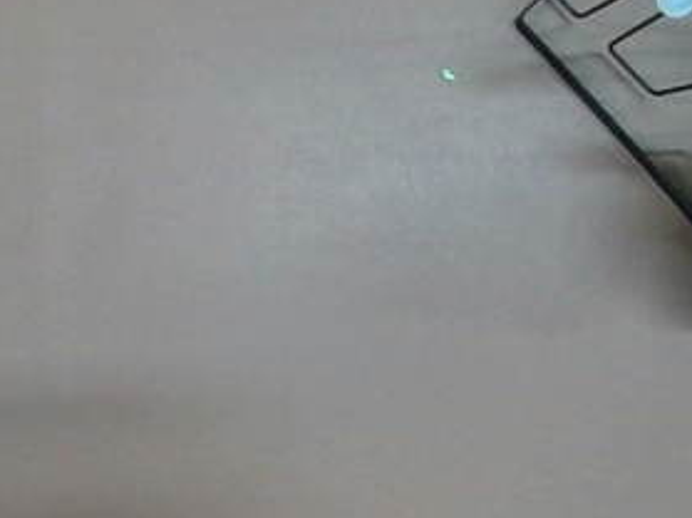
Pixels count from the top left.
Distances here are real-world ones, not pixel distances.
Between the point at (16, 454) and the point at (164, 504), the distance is 10.3 centimeters.
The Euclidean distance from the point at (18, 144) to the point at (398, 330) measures 26.9 centimeters.
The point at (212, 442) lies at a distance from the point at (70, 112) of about 22.9 centimeters.
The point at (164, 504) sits 61.0 centimeters from the camera.
